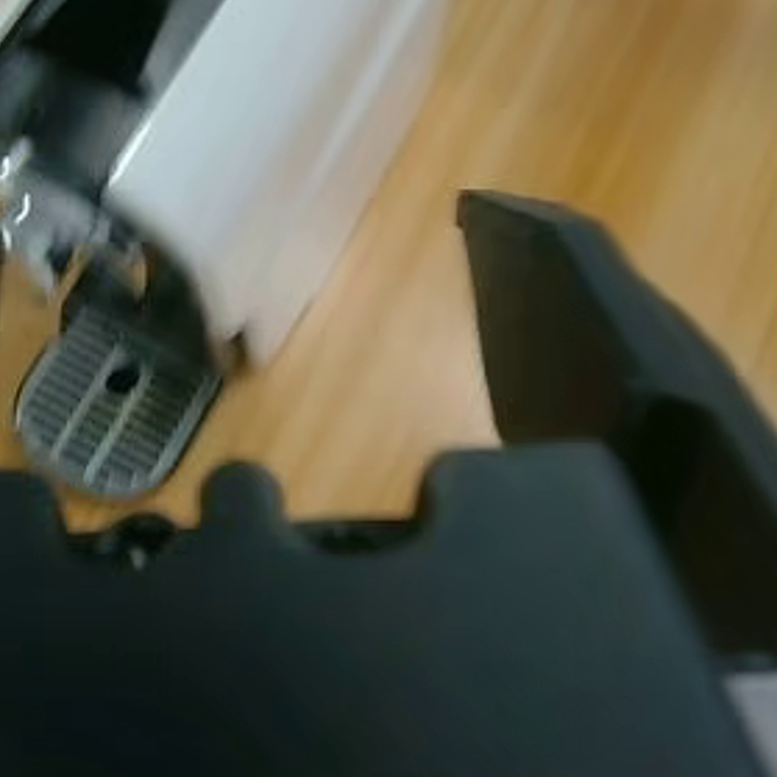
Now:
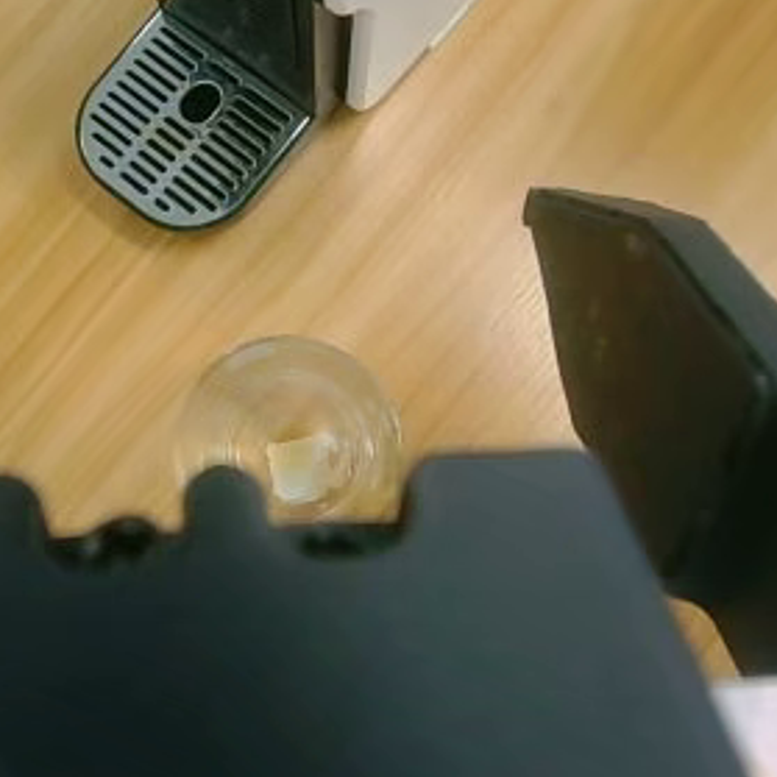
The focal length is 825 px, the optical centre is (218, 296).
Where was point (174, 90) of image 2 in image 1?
[99, 368]
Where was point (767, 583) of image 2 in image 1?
on the gripper
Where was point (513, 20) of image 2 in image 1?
[376, 262]
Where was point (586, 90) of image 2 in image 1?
[447, 314]
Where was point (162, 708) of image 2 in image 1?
on the gripper
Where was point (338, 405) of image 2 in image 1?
hidden
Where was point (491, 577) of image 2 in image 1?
on the gripper
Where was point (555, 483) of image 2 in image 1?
on the gripper
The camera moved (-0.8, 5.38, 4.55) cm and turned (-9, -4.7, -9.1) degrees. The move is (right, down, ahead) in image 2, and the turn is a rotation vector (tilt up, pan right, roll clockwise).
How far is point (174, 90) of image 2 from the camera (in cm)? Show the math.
Same point in image 1: (99, 368)
Lens distortion: small
Without the rotation = (99, 368) rotated by (9, 4.7, 9.1) degrees = (168, 224)
Disparity in y = 224 - 90 = 134 px
Pixels from centre = 224 - 296 = -72 px
Depth = (focal length × move down - pixels from centre × move ahead) / disparity = (825 × 5.38 - (-72) × 4.55) / 134 = (4438.5 - (-327.6)) / 134 = 4766.1 / 134 = 35.6 cm
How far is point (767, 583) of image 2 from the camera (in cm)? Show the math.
Same point in image 1: it moves with the camera, so can't triangulate
Estimated depth ≈ 8.0 cm
